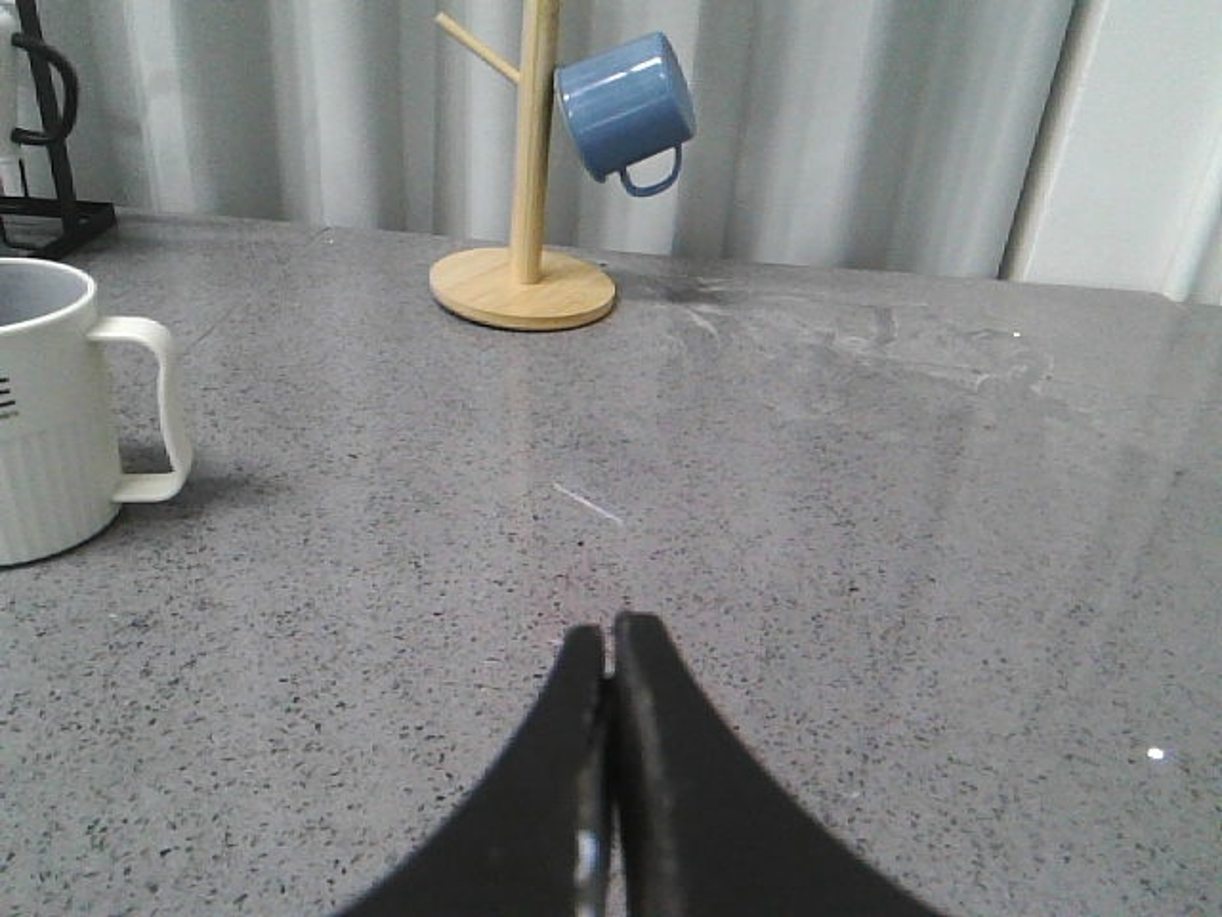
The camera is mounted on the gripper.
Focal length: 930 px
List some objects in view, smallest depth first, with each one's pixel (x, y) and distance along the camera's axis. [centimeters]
white mug: [62, 482]; 34.1 cm
blue mug: [631, 102]; 53.7 cm
wooden mug holder: [524, 285]; 61.7 cm
black metal rack: [81, 220]; 67.0 cm

